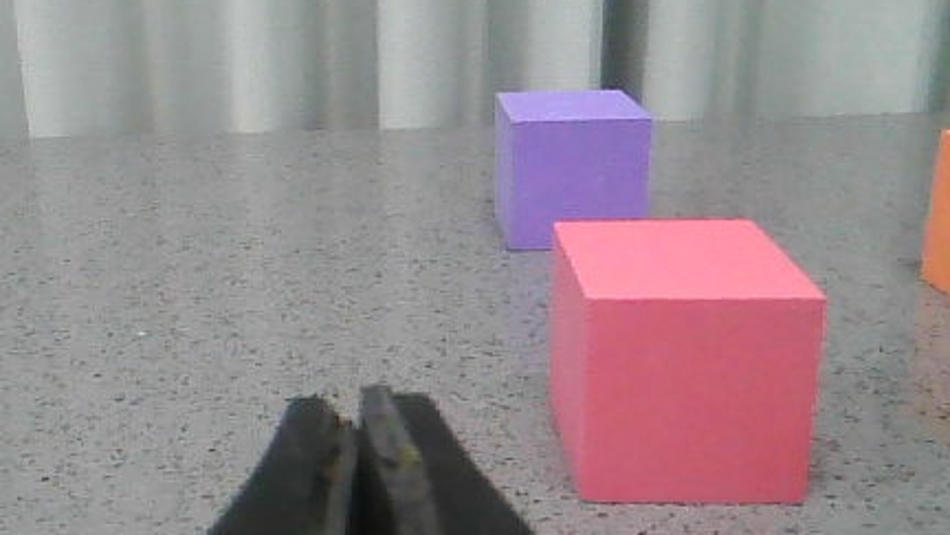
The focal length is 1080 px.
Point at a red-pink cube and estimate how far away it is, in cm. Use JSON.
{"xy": [687, 320], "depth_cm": 27.7}
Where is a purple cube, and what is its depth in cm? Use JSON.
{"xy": [575, 148], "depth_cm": 46.8}
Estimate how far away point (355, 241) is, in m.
0.503
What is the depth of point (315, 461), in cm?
10.2
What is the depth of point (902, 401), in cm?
34.4
